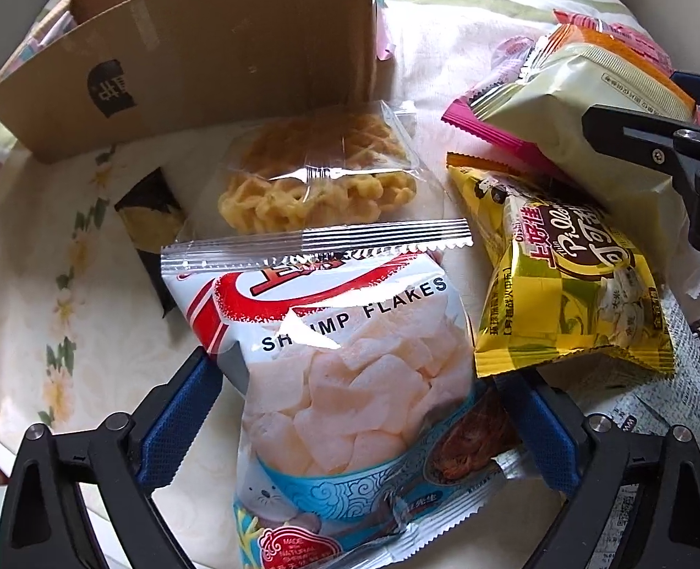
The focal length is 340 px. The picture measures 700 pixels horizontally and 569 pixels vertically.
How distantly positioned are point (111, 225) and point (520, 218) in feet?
0.730

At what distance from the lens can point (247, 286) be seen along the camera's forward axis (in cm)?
9.5

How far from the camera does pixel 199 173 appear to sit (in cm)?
17.4

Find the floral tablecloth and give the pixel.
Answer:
(47, 272)

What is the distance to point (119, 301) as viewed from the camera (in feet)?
0.531

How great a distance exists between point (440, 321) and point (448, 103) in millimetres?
148

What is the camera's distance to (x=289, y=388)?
0.076 metres

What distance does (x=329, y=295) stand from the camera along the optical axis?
0.087 m

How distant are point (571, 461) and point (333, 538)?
6.3cm

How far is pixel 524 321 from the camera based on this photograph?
85 millimetres

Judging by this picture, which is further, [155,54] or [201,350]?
[155,54]

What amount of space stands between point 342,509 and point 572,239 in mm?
106

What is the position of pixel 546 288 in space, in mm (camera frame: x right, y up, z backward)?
(56, -2, -85)

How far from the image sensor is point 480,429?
8.5 centimetres

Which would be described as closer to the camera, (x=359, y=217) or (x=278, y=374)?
(x=278, y=374)

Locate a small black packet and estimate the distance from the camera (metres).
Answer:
(151, 217), 0.167 metres

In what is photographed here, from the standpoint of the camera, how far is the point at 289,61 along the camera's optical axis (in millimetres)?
142

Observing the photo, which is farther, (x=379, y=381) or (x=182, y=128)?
(x=182, y=128)

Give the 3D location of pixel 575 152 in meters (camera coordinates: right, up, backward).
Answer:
(0.091, 0.052, -0.108)

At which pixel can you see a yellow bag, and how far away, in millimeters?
(569,294), 84 millimeters
